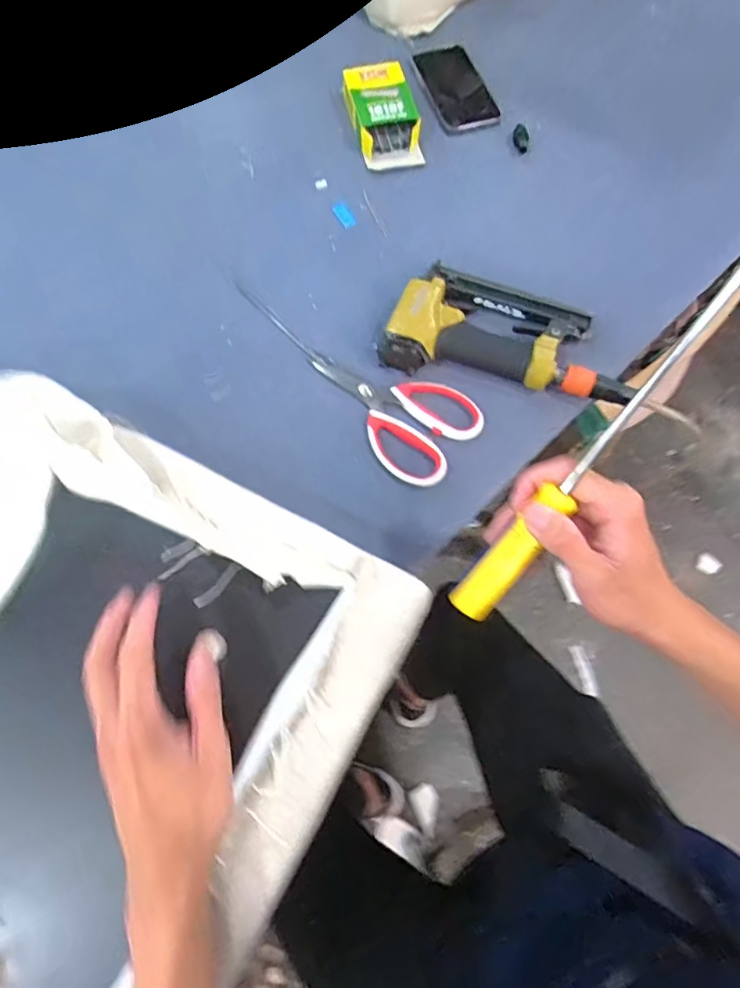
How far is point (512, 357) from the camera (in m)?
0.541
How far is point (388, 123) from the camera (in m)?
0.674
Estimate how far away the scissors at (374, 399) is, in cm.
55.5
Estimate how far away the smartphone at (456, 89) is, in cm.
74.0
